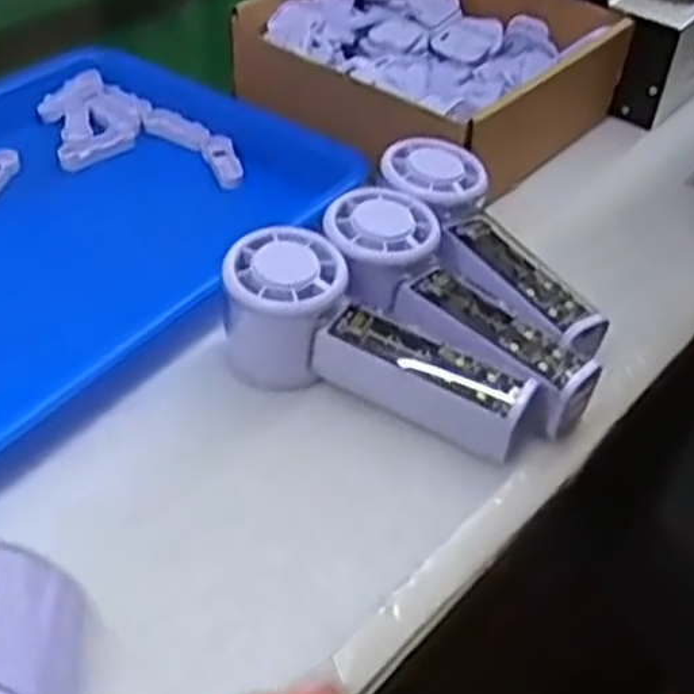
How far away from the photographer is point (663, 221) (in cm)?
61.4

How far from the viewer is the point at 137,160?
1.972ft

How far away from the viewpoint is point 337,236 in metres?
0.464

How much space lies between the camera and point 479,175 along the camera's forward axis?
515mm

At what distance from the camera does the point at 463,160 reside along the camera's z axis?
1.704 ft

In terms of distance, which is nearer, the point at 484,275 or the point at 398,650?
the point at 398,650

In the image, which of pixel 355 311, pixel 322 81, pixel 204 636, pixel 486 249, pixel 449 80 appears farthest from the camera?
pixel 449 80

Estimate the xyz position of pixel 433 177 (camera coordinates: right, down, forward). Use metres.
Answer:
(0.046, -0.090, 0.503)

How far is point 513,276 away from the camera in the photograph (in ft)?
1.572

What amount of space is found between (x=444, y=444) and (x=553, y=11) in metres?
0.371

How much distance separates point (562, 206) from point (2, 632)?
0.533 metres

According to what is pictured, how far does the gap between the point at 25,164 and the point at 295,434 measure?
0.269 m

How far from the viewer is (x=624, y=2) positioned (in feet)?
2.134

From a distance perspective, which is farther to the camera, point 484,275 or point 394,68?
point 394,68

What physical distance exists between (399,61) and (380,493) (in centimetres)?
32.8

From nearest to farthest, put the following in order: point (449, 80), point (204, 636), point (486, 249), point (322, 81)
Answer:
point (204, 636) → point (486, 249) → point (322, 81) → point (449, 80)

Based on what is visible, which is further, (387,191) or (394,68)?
(394,68)

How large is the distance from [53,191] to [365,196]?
0.691 feet

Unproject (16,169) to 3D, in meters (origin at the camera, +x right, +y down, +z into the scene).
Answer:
(-0.203, -0.109, 0.579)

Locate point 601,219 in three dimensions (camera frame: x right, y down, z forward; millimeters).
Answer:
(167, -84, 625)

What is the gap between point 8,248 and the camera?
54.2cm

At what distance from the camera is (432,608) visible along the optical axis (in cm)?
38.6

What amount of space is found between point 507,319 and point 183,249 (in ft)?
0.624
